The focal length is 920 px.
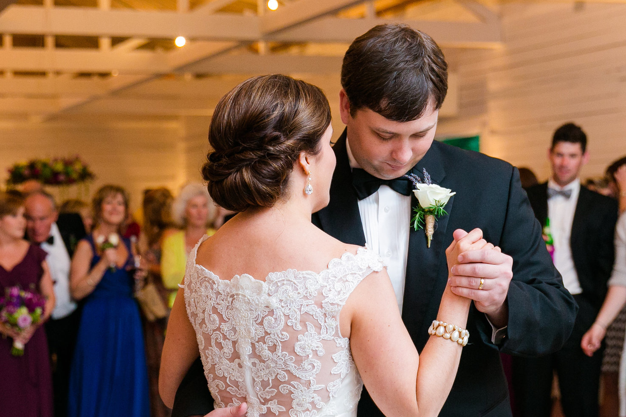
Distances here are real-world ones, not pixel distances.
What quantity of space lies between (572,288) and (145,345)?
310 cm

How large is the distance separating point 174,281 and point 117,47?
8.33 metres

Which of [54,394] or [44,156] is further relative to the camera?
[44,156]

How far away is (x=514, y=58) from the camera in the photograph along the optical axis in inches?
387

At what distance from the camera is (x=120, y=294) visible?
577 cm

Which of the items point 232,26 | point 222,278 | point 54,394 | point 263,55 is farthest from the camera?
point 263,55

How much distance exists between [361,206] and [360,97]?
0.93 feet

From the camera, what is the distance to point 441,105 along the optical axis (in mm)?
1648

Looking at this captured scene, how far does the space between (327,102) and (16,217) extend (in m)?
3.99

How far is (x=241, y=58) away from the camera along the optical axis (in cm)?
1088

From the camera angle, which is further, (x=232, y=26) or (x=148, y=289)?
(x=232, y=26)

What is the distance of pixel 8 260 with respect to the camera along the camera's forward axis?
514 cm

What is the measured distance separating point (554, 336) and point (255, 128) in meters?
0.68

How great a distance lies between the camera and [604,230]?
4892 mm

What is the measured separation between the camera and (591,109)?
28.8 ft

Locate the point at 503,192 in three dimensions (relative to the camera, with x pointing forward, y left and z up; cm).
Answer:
(186, -38, 3)

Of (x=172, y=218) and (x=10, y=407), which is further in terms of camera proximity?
(x=172, y=218)

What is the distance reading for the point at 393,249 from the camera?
6.24ft

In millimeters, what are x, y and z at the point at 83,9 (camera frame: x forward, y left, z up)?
(7960, 2006, 1739)

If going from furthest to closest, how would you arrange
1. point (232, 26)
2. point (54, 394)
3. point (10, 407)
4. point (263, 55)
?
1. point (263, 55)
2. point (232, 26)
3. point (54, 394)
4. point (10, 407)

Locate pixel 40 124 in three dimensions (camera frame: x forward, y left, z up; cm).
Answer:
(1614, 485, 150)

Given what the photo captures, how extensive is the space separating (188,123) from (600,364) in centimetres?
1308

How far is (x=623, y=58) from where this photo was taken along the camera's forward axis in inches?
335
